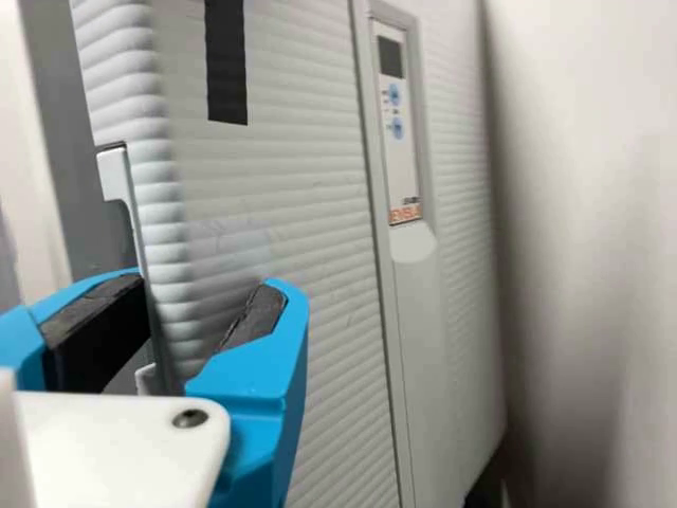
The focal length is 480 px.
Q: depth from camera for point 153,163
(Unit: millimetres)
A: Close to 112 mm.
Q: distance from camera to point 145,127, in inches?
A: Close to 4.4 in.
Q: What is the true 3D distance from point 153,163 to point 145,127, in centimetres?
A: The distance is about 0.8 cm.
